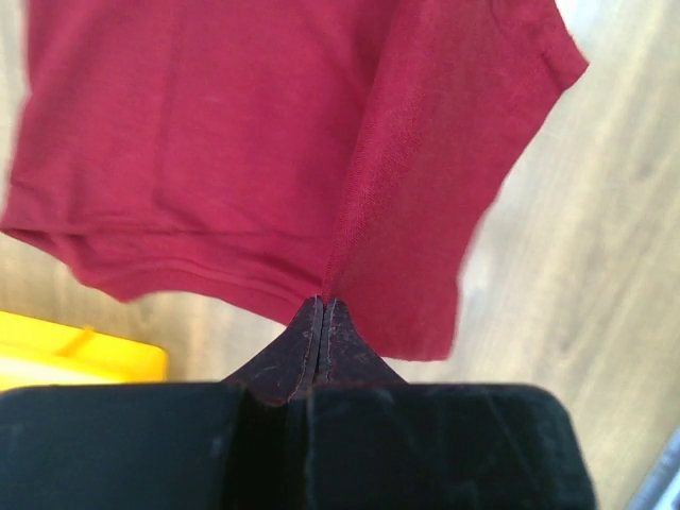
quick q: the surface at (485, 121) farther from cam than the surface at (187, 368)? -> no
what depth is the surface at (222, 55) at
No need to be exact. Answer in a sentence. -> The surface at (222, 55) sits about 221 millimeters away.
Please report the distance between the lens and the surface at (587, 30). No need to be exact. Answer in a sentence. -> Its depth is about 216 millimeters.
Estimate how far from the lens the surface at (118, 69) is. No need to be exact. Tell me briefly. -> About 231 millimeters.
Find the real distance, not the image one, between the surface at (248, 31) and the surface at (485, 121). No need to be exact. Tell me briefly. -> Roughly 135 millimeters.
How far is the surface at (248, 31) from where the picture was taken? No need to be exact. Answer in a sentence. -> That's 217 millimeters.
